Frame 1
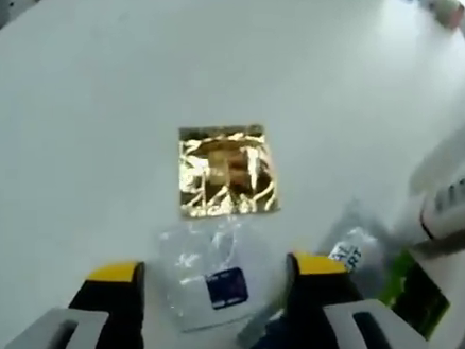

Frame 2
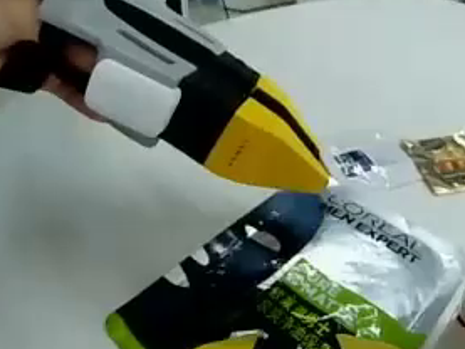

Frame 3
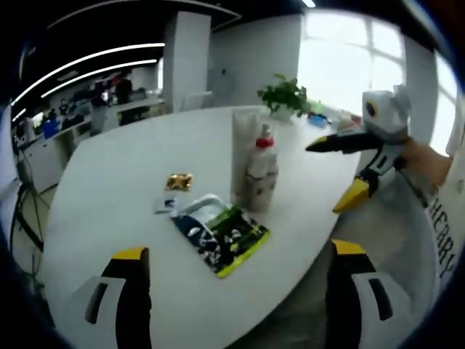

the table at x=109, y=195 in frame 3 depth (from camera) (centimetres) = 28.8
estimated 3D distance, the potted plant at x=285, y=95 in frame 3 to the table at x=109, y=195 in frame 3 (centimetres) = 105.5
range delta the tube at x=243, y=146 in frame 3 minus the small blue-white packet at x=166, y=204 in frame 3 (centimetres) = -5.5
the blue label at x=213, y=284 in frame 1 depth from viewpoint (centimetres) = 11.9
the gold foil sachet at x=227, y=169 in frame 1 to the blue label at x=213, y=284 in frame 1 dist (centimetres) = 7.3
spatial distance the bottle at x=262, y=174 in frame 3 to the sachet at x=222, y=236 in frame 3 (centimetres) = 12.3
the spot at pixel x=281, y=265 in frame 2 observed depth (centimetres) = 17.2
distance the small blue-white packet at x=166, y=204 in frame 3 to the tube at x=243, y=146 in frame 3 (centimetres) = 19.9
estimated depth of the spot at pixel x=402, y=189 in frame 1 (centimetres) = 14.9
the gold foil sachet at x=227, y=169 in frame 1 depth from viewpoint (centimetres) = 14.9
